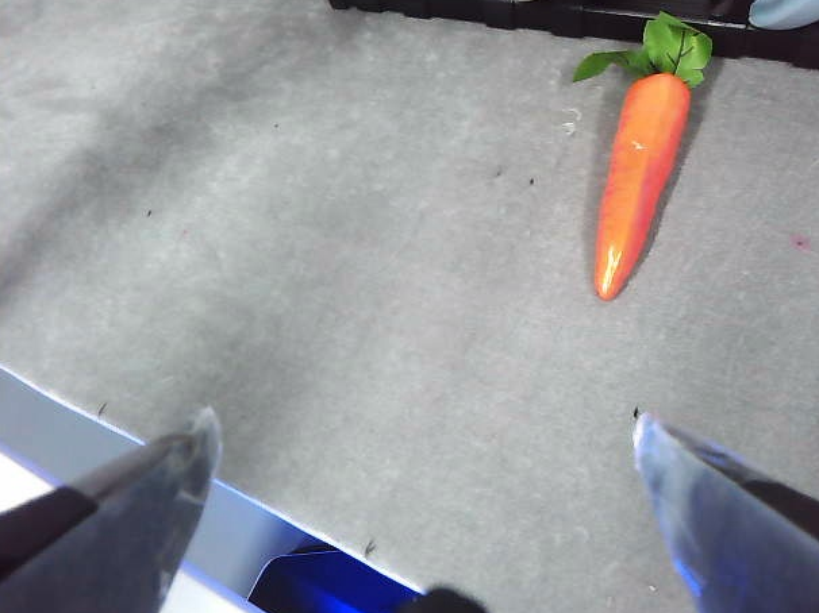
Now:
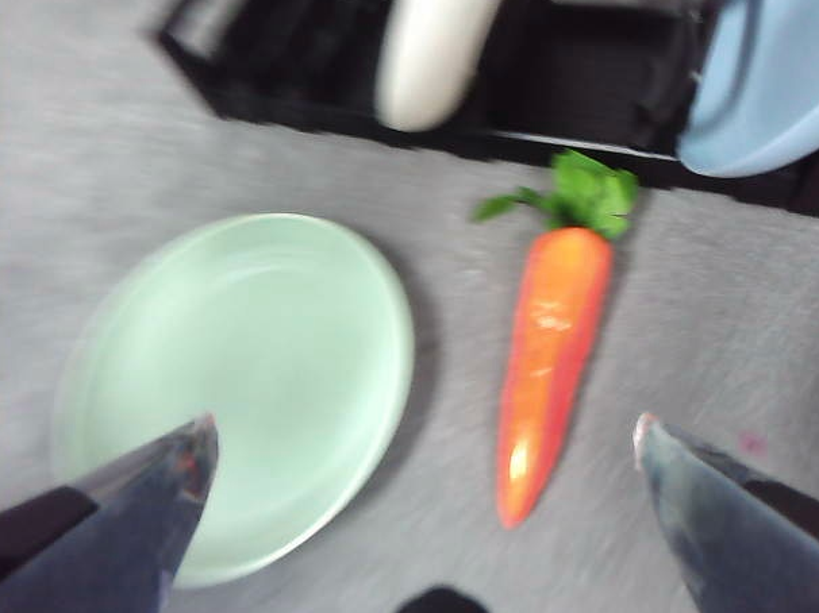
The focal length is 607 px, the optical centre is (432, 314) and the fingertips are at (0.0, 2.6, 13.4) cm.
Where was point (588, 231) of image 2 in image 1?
[674, 77]
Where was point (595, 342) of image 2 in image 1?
[672, 174]
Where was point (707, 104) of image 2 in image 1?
out of view
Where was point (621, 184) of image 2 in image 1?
[700, 42]
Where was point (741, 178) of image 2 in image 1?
[796, 31]
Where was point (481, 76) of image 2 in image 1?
out of view
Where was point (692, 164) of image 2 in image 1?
[755, 17]
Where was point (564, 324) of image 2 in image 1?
[653, 148]
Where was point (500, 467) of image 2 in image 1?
[598, 256]
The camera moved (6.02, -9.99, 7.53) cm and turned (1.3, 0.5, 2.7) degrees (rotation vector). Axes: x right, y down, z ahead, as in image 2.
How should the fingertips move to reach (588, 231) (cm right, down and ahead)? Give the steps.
In image 1: (674, 77)
Lens distortion: small
With the camera's turn undone = (674, 77) rotated by (-1.3, -0.5, -2.7) degrees = (655, 83)
Parallax in y = 83 - 231 = -148 px
Pixels from centre = 83 - 314 = -231 px
Depth = (focal length * move down - pixels from centre * move ahead) / parallax = (607 * (-9.99) - (-231) * 7.53) / (-148) = (-6063.93 - (-1739.43)) / (-148) = -4324.5 / (-148) = 29.2 cm
Right of the camera = (x - centre x) * depth / focal length = (588 - 432) * 29.2 / 607 = 7.5 cm
Down from the camera = (y - centre y) * depth / focal length = (231 - 314) * 29.2 / 607 = -4.0 cm
From the fingertips = (right, down, depth) - fingertips = (7.5, -4.0, 29.2) - (0.0, 2.6, 13.4) = (7.5, -6.6, 15.8) cm
Is that point where the fingertips would close? no
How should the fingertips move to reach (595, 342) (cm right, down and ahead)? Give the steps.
In image 1: (672, 174)
Lens distortion: small
With the camera's turn undone = (672, 174) rotated by (-1.3, -0.5, -2.7) degrees = (658, 178)
Parallax in y = 178 - 342 = -164 px
Pixels from centre = 178 - 314 = -136 px
Depth = (focal length * move down - pixels from centre * move ahead) / parallax = (607 * (-9.99) - (-136) * 7.53) / (-164) = (-6063.93 - (-1024.08)) / (-164) = -5039.85 / (-164) = 30.7 cm
Right of the camera = (x - centre x) * depth / focal length = (595 - 432) * 30.7 / 607 = 8.2 cm
Down from the camera = (y - centre y) * depth / focal length = (342 - 314) * 30.7 / 607 = 1.4 cm
From the fingertips = (right, down, depth) - fingertips = (8.2, 1.4, 30.7) - (0.0, 2.6, 13.4) = (8.2, -1.2, 17.3) cm
Is that point where the fingertips would close? no
